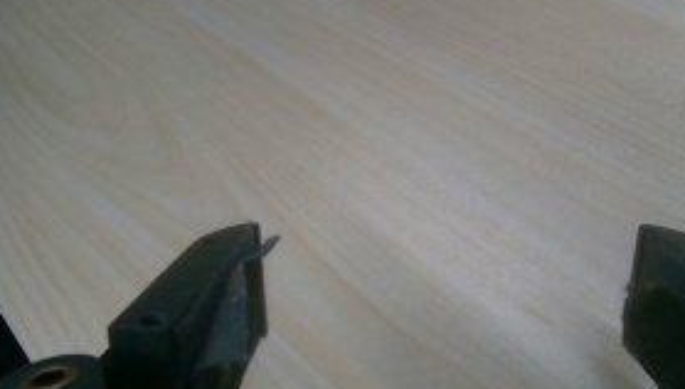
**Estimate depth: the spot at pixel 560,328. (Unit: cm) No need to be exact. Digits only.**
12

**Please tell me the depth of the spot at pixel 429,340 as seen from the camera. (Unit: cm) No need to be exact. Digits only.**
13

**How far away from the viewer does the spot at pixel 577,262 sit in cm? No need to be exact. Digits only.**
13

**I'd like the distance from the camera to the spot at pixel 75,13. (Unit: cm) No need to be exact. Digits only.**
24

